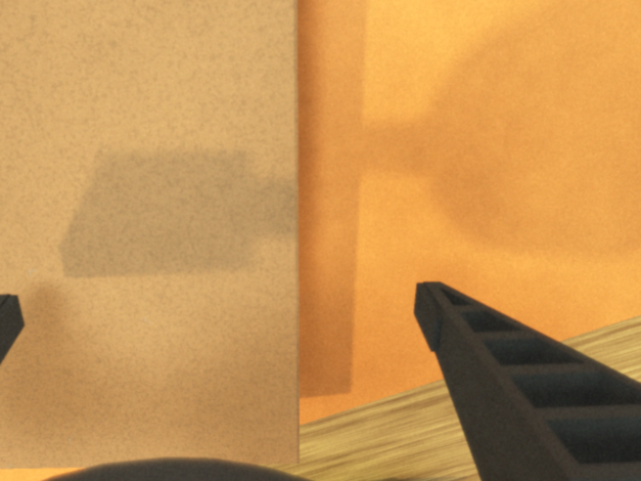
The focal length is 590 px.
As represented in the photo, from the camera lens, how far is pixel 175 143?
0.13m

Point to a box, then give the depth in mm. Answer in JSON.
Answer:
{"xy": [86, 213], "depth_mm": 139}

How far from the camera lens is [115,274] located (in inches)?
5.76

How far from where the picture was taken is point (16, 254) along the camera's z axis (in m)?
0.14

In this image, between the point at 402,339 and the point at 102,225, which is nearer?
the point at 102,225

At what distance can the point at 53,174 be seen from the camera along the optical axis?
13.4 centimetres

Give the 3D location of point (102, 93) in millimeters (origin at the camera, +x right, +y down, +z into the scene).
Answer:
(-48, -33, 127)

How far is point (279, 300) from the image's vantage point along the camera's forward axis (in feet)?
0.50

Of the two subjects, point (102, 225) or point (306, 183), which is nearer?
point (102, 225)

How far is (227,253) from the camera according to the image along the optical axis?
14.6cm

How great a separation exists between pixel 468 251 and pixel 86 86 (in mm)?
120

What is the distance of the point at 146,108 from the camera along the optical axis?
0.13m

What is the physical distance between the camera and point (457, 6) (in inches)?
6.06

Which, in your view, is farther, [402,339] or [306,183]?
[402,339]

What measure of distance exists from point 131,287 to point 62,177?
0.03 metres

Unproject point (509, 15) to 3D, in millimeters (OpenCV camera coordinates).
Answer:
(49, -58, 156)

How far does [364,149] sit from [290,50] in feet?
0.16

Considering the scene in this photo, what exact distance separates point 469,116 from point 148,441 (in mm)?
132
